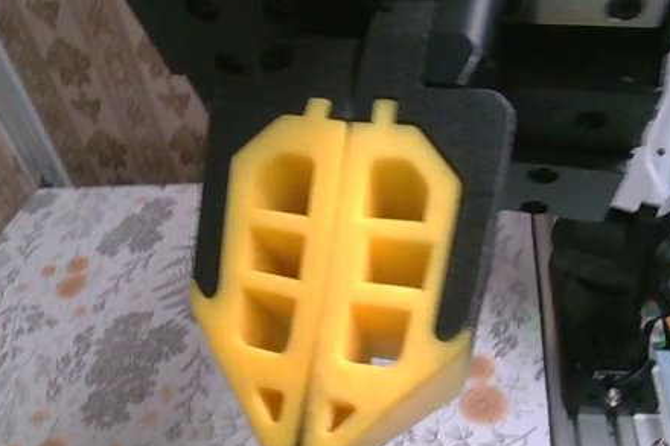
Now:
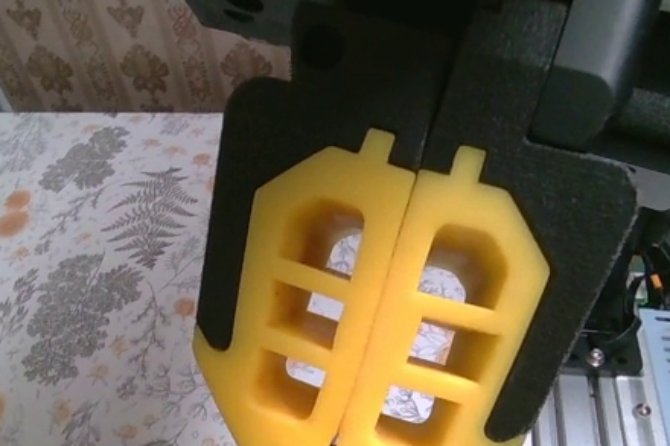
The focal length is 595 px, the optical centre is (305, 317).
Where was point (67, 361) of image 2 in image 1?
[121, 408]
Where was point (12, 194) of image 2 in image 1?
[73, 259]
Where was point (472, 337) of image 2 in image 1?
moved
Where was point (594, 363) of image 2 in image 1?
[612, 402]
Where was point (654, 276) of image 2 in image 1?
[668, 319]
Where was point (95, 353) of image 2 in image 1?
[145, 400]
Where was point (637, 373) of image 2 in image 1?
[654, 411]
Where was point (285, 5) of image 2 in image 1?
moved
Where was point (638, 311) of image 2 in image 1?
[655, 352]
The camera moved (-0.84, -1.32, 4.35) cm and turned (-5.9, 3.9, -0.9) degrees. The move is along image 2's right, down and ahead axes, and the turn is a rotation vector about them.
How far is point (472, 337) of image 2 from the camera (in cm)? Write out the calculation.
Same point in image 1: it moved, so can't triangulate
Depth by eye ≈ 8.4 cm
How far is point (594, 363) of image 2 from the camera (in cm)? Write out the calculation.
Same point in image 1: (612, 402)
Lens distortion: small
Without the rotation = (612, 402) rotated by (5.9, -3.9, 0.9) degrees = (559, 343)
Parallax in x = 559 − 594 = -35 px
Pixels from centre = 559 − 305 = 254 px
Depth = (focal length × move right − pixels from centre × move ahead) ÷ parallax = (595 × (-0.84) − 254 × 4.35) ÷ (-35) = (-499.8 − 1104.9) ÷ (-35) = -1604.7 ÷ (-35) = 45.8 cm
